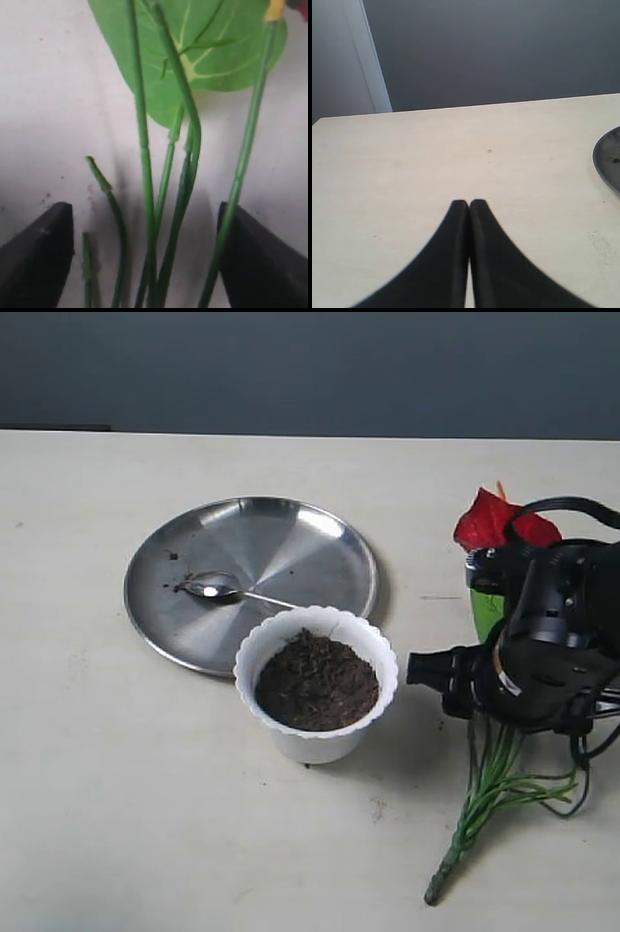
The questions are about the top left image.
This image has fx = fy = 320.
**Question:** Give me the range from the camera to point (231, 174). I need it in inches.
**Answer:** About 5.7 inches.

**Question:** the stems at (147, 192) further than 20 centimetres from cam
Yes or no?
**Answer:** No.

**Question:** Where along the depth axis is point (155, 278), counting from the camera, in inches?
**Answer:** Its depth is about 5.4 inches.

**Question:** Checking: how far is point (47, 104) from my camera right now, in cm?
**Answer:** Somewhere near 13.9 centimetres.

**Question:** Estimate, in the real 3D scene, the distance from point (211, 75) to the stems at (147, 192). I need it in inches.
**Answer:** Roughly 2.3 inches.

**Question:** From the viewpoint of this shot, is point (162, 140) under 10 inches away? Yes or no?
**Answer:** Yes.

